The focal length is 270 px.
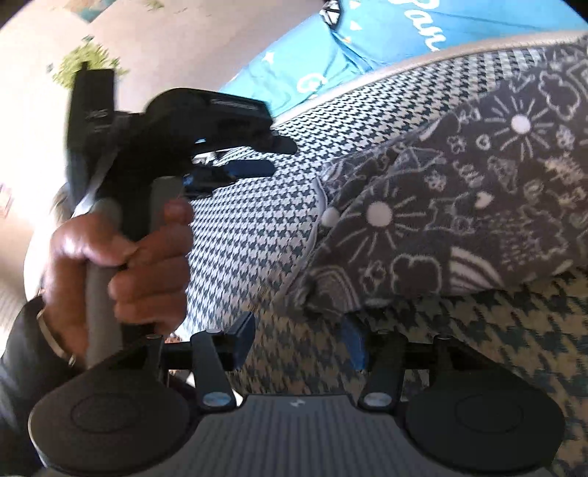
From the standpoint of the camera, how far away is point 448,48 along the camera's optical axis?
0.953 feet

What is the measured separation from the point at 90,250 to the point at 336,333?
17.1 cm

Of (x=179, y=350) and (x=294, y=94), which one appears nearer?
(x=179, y=350)

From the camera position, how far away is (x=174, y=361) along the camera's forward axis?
80mm

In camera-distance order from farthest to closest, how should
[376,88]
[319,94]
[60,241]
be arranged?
[319,94] > [376,88] > [60,241]

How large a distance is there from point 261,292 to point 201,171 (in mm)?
138

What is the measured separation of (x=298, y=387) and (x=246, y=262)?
0.192m

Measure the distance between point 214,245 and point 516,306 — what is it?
16.92 inches

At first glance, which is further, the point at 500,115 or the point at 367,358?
the point at 500,115

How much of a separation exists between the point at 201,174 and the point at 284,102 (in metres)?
0.470

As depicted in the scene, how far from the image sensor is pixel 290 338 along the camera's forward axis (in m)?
0.222

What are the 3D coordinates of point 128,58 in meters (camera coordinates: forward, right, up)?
(0.958, -0.893, 1.041)

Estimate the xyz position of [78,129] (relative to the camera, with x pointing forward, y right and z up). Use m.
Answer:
(0.101, -0.118, 0.068)

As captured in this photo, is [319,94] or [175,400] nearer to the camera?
[175,400]

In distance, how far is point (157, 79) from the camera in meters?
1.088

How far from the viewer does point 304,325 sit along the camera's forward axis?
22.0 cm

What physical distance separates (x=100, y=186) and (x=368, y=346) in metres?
0.165

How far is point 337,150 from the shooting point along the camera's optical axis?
13.89 inches

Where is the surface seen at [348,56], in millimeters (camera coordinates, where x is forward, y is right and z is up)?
(412, 99, 375)

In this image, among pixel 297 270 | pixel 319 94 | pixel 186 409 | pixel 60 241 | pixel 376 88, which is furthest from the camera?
pixel 319 94

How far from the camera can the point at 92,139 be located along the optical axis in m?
0.108

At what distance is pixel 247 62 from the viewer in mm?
1268

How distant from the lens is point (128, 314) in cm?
12.7
